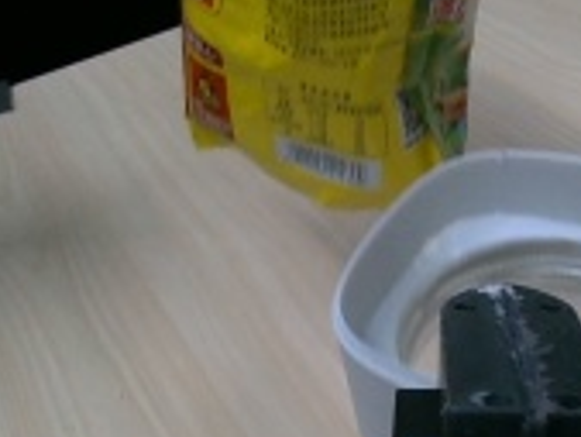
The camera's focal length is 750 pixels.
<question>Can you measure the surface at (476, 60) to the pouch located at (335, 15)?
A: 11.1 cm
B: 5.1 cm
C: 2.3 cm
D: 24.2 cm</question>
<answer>D</answer>
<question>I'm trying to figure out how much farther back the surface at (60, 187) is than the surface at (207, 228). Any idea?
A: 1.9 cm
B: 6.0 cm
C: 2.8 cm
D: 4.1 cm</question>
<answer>B</answer>
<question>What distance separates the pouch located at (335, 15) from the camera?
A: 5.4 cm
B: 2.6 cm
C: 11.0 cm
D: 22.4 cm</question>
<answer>D</answer>
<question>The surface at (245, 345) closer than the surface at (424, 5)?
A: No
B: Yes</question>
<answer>A</answer>
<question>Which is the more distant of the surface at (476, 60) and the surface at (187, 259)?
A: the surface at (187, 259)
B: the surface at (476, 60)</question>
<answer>B</answer>
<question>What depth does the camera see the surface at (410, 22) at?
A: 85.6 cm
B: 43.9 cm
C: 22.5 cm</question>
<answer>C</answer>
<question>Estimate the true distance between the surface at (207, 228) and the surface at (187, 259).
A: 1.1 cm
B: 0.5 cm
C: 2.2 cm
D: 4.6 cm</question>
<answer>C</answer>
